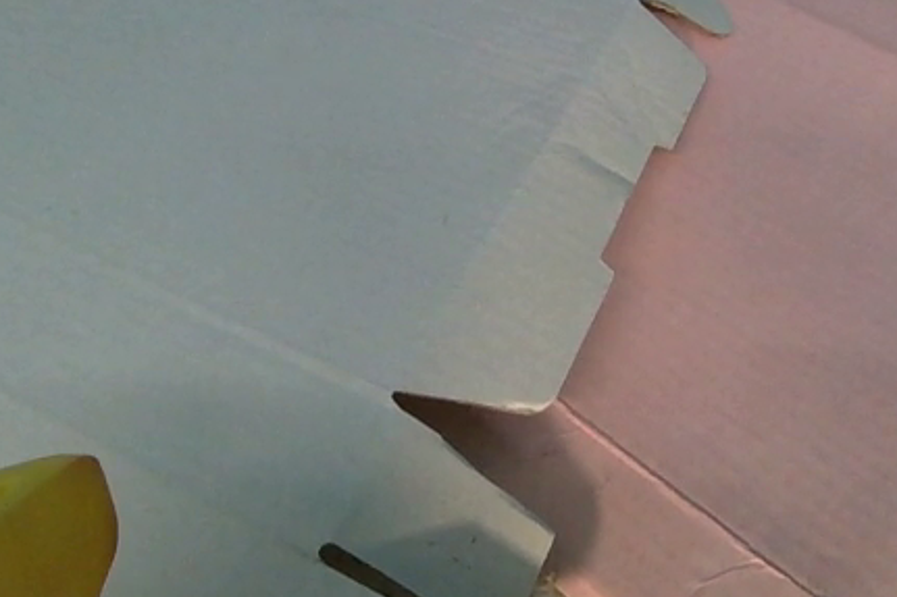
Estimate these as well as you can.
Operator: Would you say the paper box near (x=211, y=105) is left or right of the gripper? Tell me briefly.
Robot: Confirmed: left.
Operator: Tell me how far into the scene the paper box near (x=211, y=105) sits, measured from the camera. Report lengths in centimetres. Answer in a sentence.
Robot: That's 19.7 centimeters.
